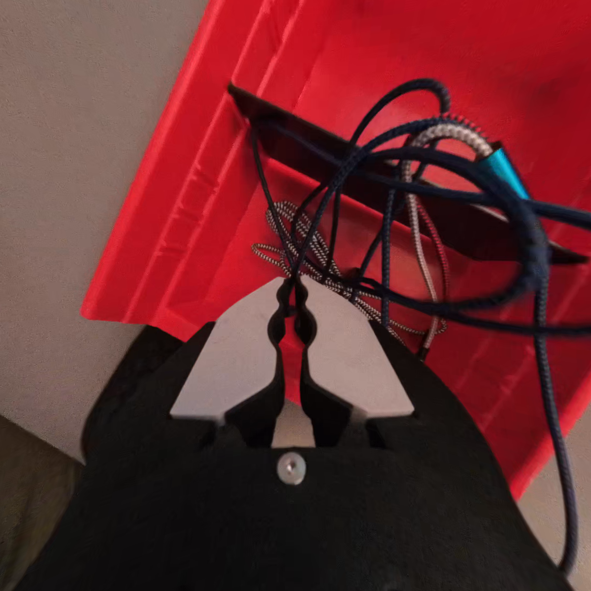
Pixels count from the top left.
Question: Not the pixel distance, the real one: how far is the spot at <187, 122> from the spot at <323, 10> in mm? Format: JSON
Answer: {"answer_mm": 144}

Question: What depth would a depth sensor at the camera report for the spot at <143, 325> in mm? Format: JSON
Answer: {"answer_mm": 230}

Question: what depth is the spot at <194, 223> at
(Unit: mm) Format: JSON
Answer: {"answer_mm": 157}

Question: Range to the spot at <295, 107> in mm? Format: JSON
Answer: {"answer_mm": 196}

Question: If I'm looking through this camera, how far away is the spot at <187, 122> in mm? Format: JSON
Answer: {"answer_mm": 119}

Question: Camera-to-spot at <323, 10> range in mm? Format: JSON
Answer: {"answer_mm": 171}

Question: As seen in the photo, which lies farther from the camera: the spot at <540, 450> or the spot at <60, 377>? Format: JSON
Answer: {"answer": "spot at <60, 377>"}

